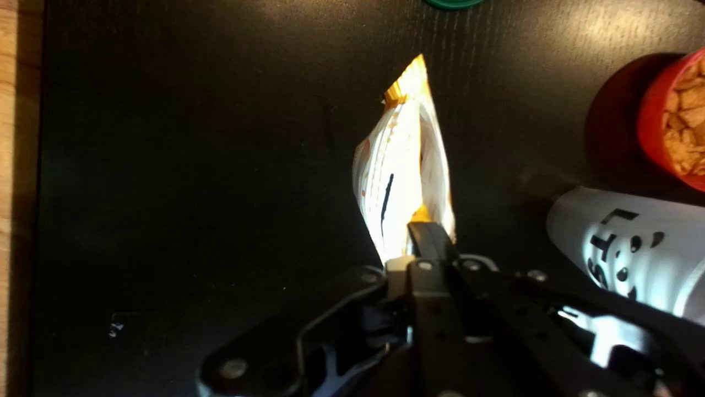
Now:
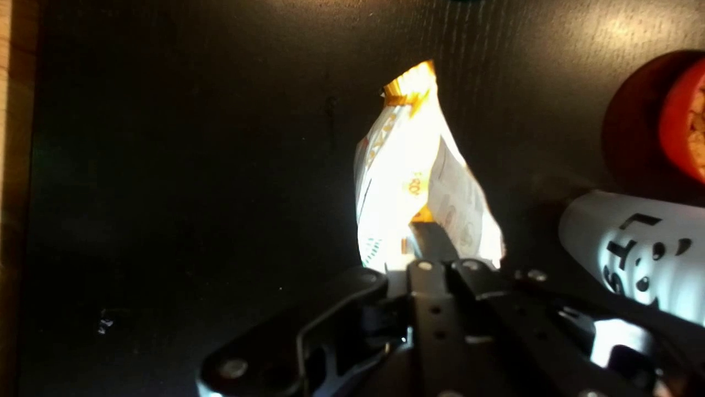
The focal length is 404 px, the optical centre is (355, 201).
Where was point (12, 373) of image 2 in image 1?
[24, 377]
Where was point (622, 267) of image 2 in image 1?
[604, 259]
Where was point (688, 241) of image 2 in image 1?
[662, 234]
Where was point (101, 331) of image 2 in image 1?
[112, 334]
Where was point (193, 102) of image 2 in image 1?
[196, 113]
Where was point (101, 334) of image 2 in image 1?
[112, 338]
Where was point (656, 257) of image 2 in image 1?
[634, 249]
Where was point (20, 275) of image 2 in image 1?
[30, 283]
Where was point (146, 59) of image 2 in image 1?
[149, 72]
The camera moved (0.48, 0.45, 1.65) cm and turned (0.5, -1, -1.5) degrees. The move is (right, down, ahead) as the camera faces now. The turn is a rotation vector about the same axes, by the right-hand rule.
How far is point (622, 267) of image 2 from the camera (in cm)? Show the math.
Same point in image 1: (604, 259)
Lens distortion: small
With the camera's turn undone = (604, 259) rotated by (-0.5, 1, 1.5) degrees = (613, 270)
Disparity in x = 613 − 622 = -9 px, too small to triangulate
Depth ≈ 24.6 cm
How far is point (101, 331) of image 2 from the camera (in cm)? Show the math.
Same point in image 1: (112, 334)
Lens distortion: small
With the camera's turn undone = (112, 334) rotated by (-0.5, 1, 1.5) degrees = (117, 330)
Disparity in x = 117 − 101 = 16 px
Pixels from centre = 117 − 355 = -238 px
Depth = (focal length × move right − pixels from centre × move ahead) ÷ disparity = (404 × 0.48 − (-238) × 1.65) ÷ 16 = (193.92 − (-392.7)) ÷ 16 = 586.62 ÷ 16 = 36.7 cm
